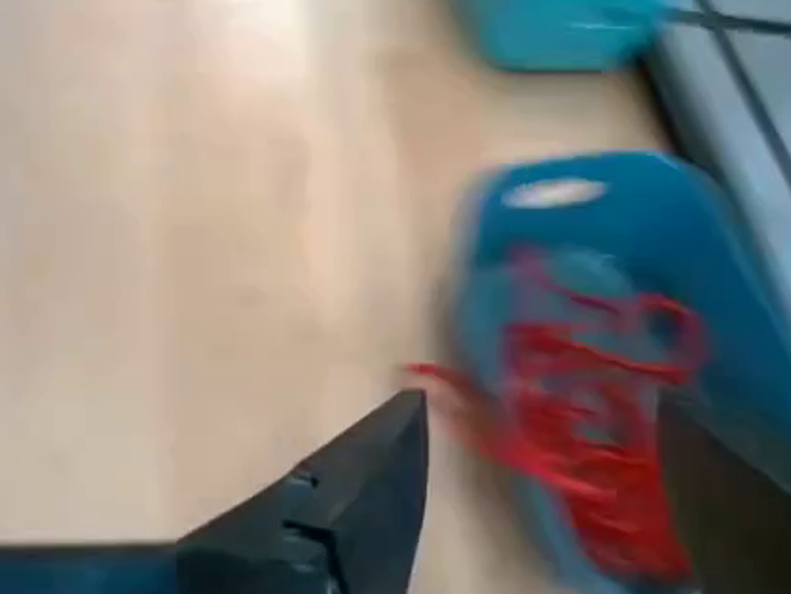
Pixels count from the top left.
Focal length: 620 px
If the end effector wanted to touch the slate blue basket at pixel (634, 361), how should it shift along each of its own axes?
right by 5.5 cm, then down by 5.1 cm, then forward by 14.0 cm
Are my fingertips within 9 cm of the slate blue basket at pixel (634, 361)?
no
